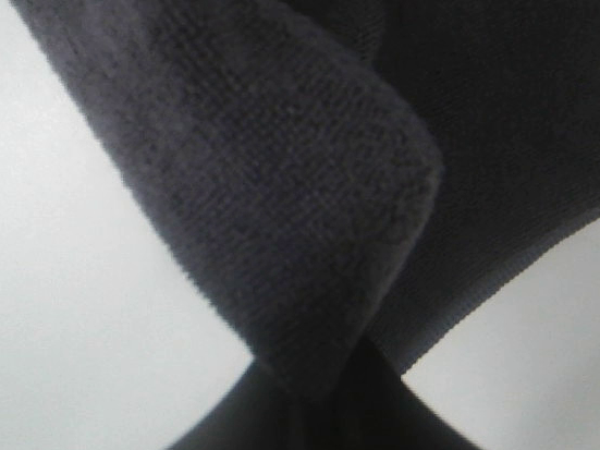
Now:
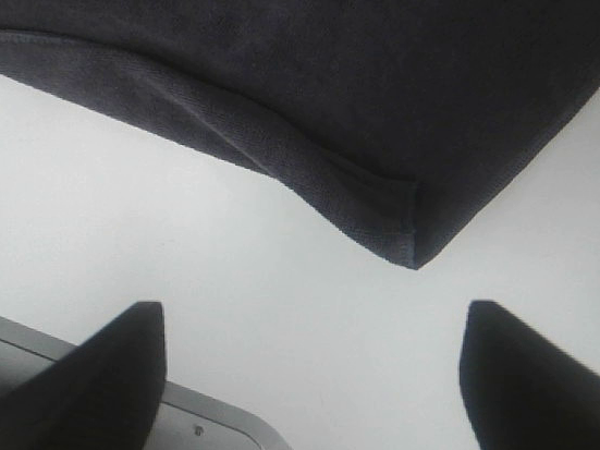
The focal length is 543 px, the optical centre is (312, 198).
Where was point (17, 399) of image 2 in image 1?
on the gripper
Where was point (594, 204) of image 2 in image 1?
[468, 408]
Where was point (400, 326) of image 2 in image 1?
out of view
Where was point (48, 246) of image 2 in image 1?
out of view
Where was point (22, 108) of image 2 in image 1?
out of view
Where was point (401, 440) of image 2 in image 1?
out of view
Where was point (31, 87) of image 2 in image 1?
out of view
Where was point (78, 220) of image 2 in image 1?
out of view
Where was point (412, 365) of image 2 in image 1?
out of view
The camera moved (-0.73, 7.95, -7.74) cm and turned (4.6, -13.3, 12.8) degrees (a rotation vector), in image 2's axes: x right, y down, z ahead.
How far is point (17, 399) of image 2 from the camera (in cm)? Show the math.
In image 1: it moves with the camera, so can't triangulate
Estimated depth ≈ 7.9 cm
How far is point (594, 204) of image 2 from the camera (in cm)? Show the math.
In image 1: (468, 408)
Lens distortion: small
Without the rotation = (468, 408) rotated by (-4.6, 13.3, -12.8) degrees = (682, 426)
Parallax in y = 426 - 204 = 222 px
Pixels from centre = 426 - 198 = 228 px
Depth = (focal length · move down - pixels from centre · move ahead) / parallax = (543 · 7.95 - 228 · (-7.74)) / 222 = (4316.85 - (-1764.72)) / 222 = 6081.57 / 222 = 27.4 cm
